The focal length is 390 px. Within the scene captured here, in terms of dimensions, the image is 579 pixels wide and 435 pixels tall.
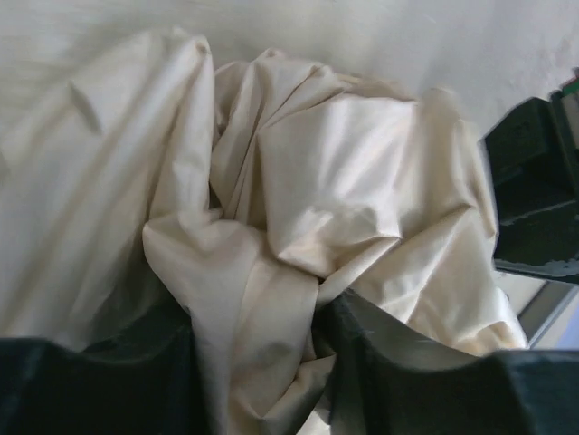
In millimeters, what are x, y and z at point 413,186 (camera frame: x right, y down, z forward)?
(39, -10, 124)

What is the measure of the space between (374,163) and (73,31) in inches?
3.62

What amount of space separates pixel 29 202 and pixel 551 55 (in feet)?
0.98

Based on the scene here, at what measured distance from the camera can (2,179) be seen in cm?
10.9

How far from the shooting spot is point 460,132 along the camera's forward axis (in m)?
0.13

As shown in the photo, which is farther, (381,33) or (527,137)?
(381,33)

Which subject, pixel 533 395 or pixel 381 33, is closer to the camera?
pixel 533 395

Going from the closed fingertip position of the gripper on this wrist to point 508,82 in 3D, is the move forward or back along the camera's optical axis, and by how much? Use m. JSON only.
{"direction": "forward", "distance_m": 0.093}

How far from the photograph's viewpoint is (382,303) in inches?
4.49

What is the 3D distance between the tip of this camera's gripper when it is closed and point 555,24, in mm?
245

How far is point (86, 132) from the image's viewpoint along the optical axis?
0.12 metres

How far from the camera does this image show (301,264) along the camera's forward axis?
10.6 cm

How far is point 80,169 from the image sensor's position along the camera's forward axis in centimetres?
11.8

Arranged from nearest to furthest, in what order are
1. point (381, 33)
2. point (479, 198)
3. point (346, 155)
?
point (346, 155), point (479, 198), point (381, 33)

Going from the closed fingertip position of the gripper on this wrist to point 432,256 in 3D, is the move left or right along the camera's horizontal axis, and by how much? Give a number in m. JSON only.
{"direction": "right", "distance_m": 0.050}

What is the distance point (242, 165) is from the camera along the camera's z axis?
12.2cm

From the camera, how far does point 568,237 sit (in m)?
0.13

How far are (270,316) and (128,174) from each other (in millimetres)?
66

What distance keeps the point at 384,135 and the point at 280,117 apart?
0.100ft

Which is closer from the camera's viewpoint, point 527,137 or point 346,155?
point 346,155

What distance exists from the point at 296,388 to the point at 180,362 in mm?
41

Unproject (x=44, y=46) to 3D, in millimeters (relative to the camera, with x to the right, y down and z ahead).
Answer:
(-67, -46, 104)

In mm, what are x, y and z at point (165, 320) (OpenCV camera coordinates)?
(-29, 24, 89)

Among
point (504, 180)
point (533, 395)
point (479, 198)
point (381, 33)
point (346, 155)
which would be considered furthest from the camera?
point (381, 33)

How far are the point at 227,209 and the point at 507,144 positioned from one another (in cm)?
10.9

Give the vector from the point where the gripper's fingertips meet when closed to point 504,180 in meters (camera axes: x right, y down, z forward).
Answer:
(0.088, -0.042, 0.003)

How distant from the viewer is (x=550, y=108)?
0.14 meters
